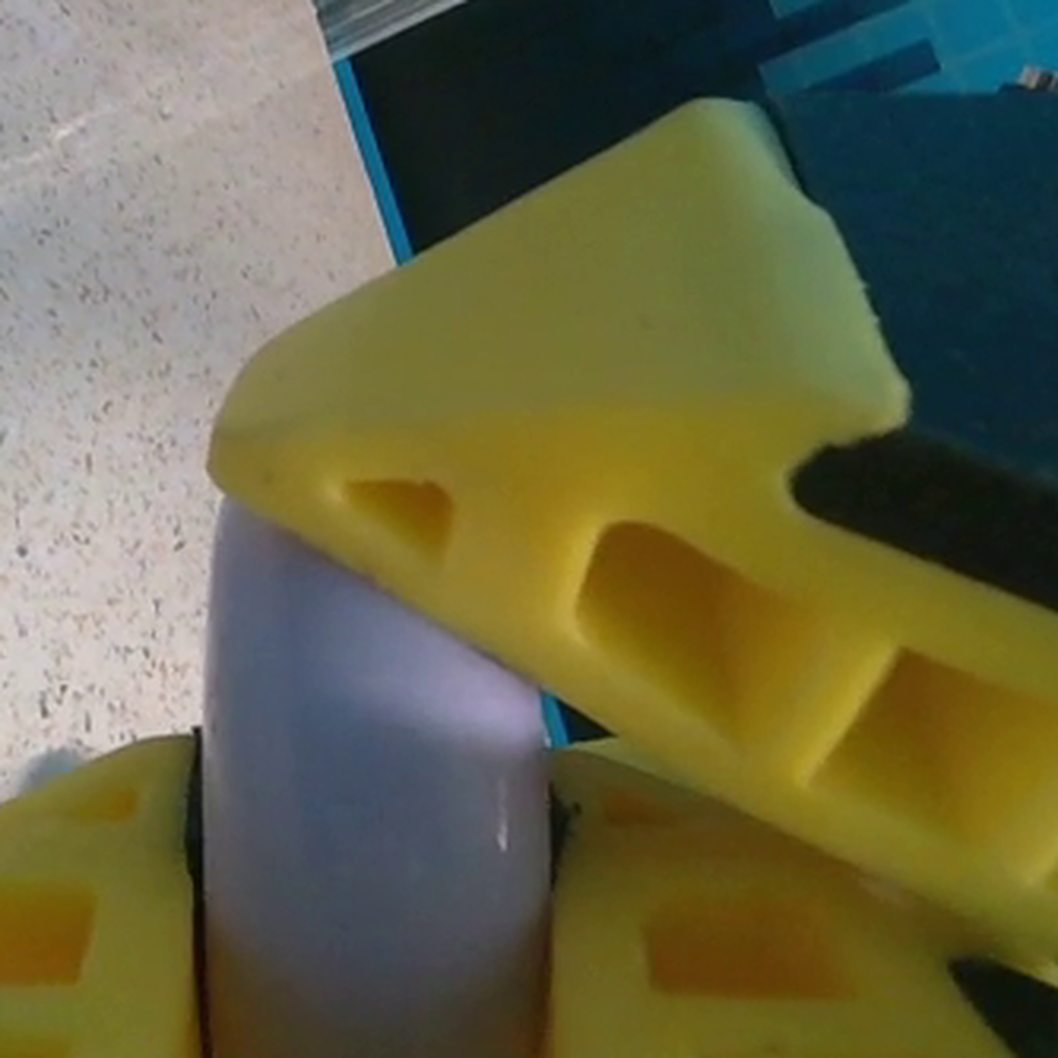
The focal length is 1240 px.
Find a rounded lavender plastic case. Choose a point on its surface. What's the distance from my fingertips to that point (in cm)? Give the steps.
Where the fingertips would meet: at (368, 818), depth ~ 9.3 cm
Rounded lavender plastic case: at (369, 717), depth ~ 6.7 cm
Ahead = object depth - fingertip depth = 6.7 - 9.3 = -2.6 cm
Right of the fingertips ~ 0.0 cm
Down from the fingertips ~ -1.5 cm
Straight-line distance = sqrt(ahead**2 + right**2 + down**2) = sqrt((-2.6)**2 + 0.0**2 + (-1.5)**2) = 3.0 cm
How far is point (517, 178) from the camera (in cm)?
73.3
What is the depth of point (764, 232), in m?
0.060
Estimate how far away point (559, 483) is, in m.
0.059
